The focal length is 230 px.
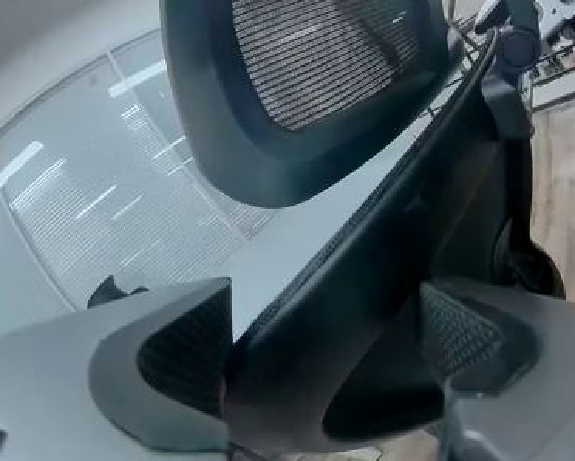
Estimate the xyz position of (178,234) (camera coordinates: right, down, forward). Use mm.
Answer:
(-649, 42, 1396)

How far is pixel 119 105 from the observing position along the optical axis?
3.955 ft

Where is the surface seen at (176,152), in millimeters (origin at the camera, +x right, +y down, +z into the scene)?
(-703, -451, 1363)

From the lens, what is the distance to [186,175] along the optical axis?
4.576 ft

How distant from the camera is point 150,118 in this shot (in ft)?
4.213

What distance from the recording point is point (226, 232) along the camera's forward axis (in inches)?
59.29

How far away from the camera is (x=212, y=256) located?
1.479 m

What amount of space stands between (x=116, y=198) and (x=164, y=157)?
0.375 metres

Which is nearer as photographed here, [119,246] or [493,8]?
[493,8]

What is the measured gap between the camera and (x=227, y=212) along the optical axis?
4.936ft

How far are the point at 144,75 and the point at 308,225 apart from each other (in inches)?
57.28

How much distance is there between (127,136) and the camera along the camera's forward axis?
4.089ft

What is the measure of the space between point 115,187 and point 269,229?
3.192ft

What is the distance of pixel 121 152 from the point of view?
48.87 inches

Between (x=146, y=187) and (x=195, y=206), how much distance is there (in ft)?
1.031

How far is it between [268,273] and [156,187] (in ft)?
2.681

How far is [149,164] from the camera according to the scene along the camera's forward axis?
1308 mm

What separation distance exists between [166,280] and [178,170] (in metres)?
0.652

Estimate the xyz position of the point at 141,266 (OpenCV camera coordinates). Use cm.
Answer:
(-84.1, 24.1, 132.0)
